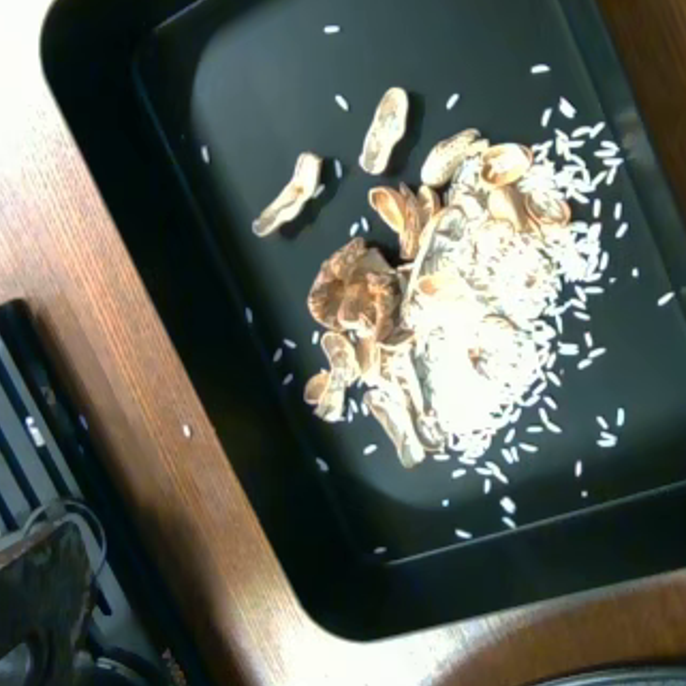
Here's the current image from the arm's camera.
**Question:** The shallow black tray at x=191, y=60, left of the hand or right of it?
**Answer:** left

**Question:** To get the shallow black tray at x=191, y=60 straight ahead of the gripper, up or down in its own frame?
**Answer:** up

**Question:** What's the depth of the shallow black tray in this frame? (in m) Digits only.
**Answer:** 0.278

